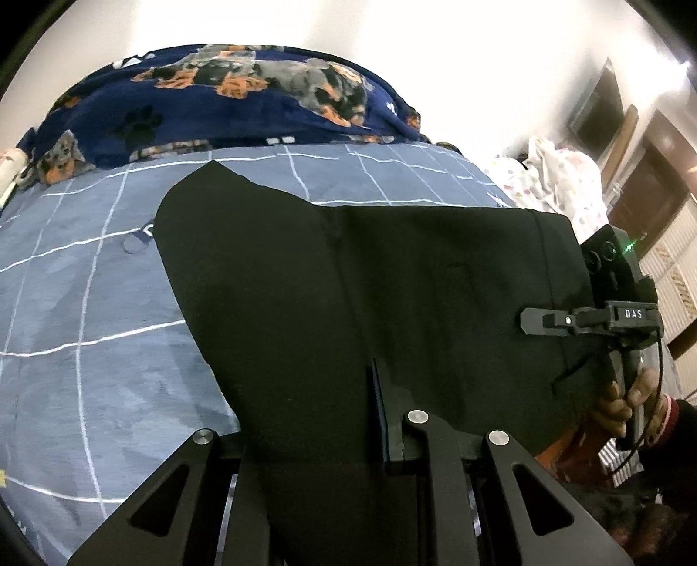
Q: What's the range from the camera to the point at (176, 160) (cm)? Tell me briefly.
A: The point at (176, 160) has a depth from the camera of 28.5 cm.
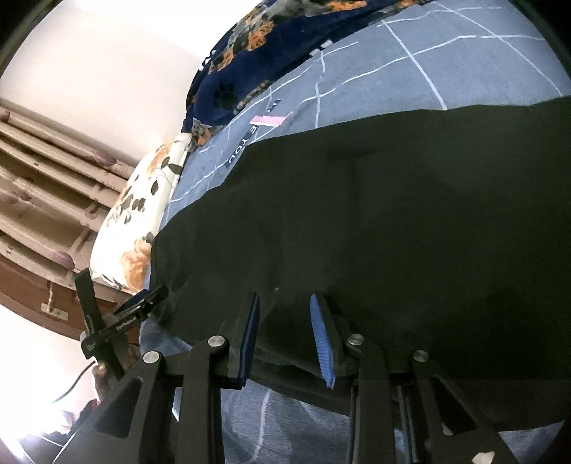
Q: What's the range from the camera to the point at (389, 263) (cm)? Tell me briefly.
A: The point at (389, 263) has a depth from the camera of 10.5 cm.
